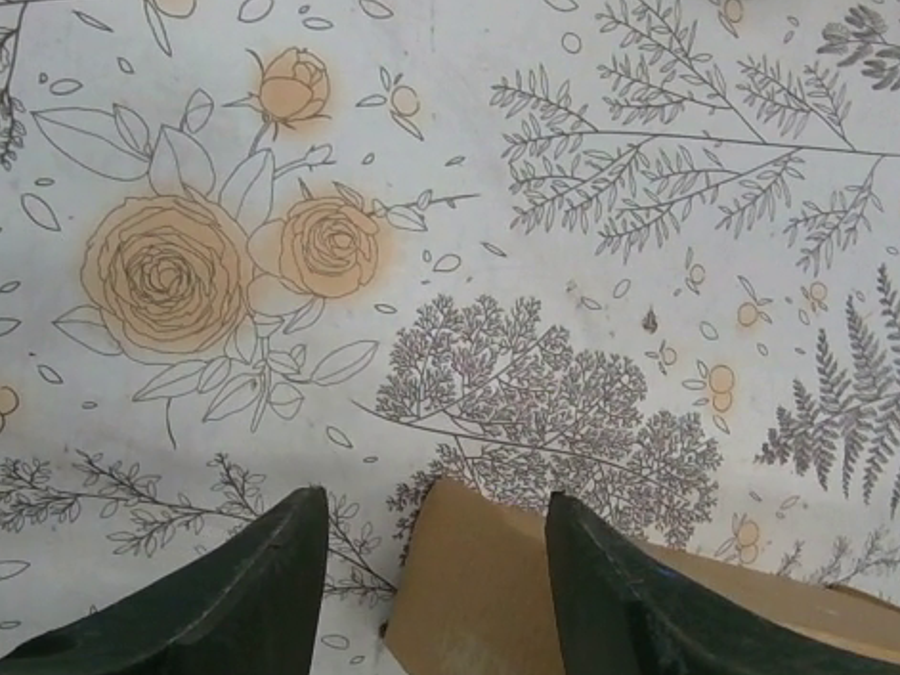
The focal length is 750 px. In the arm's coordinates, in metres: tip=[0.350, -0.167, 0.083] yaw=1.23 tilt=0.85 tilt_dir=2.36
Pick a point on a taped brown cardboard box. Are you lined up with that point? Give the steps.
Taped brown cardboard box: pixel (472, 624)
Going straight down, the gripper lands at: (339, 458)
Error right in the image ≈ 0.017 m
Error up in the image ≈ -0.034 m
Image right, in the arm's axes = (cos(yaw), sin(yaw)) = (cos(1.23), sin(1.23)) = (0.334, 0.942)
Image up, in the arm's axes = (-sin(yaw), cos(yaw)) = (-0.942, 0.334)
Move = error right × image right + error up × image up = 0.017 × (0.334, 0.942) + (-0.034) × (-0.942, 0.334) = (0.038, 0.005) m
New position = tip + move = (0.350, -0.167) + (0.038, 0.005) = (0.388, -0.162) m
Distance to move = √(0.038² + 0.005²) = 0.038 m
Lined up (within 0.02 m)? 0.038 ≥ 0.02, so no
